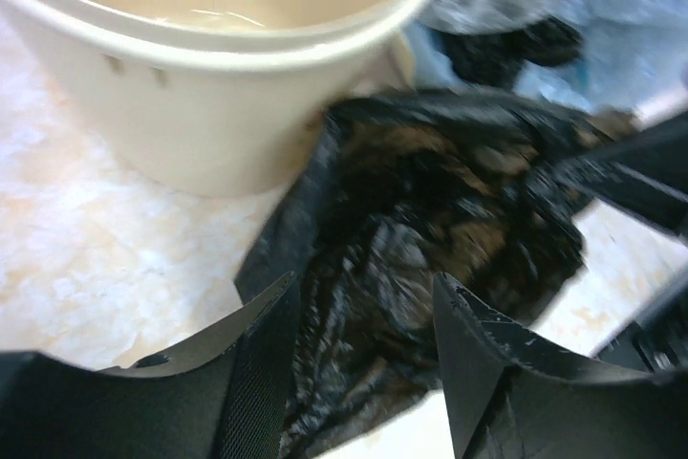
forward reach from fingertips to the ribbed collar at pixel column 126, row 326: no ribbed collar in this image
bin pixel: column 212, row 105
